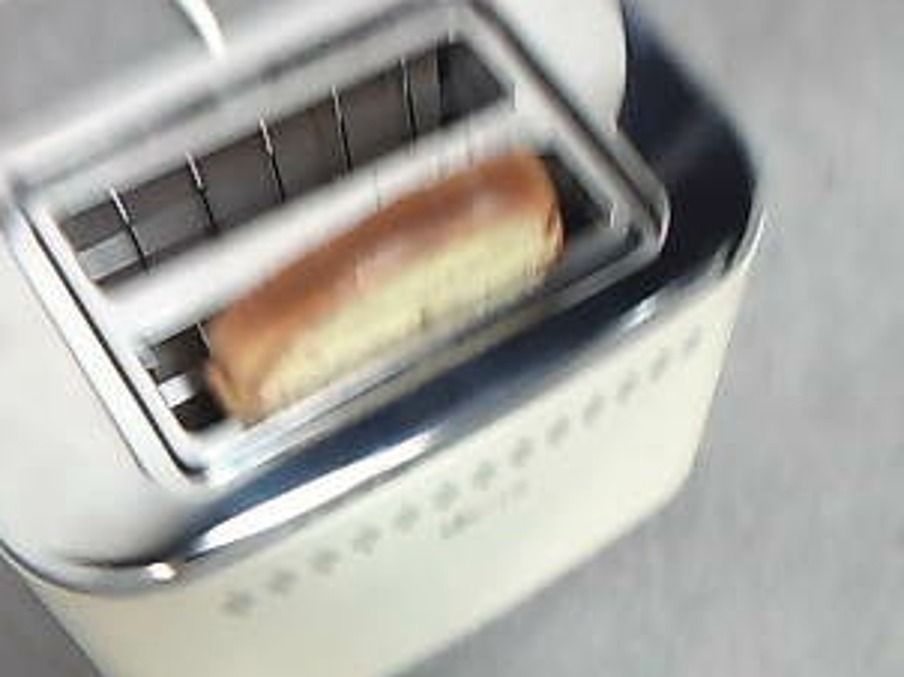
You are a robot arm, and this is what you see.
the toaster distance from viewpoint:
371 mm
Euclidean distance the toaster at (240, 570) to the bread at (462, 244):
107 mm
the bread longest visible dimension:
103 mm
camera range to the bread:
364 mm
